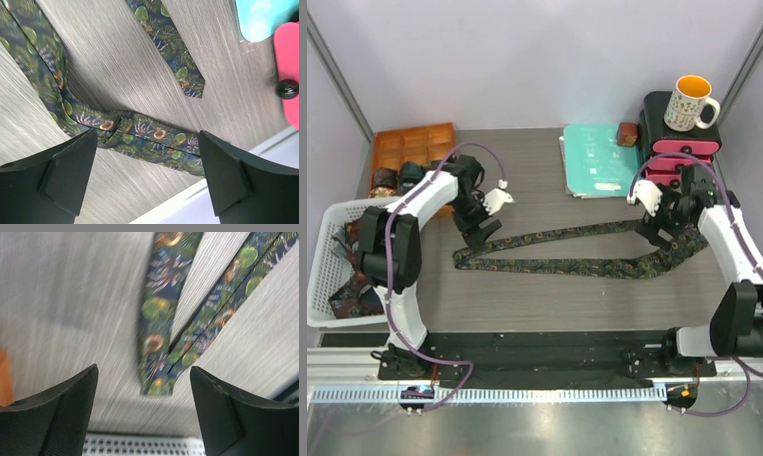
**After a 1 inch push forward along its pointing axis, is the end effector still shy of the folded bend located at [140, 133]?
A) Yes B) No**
A) Yes

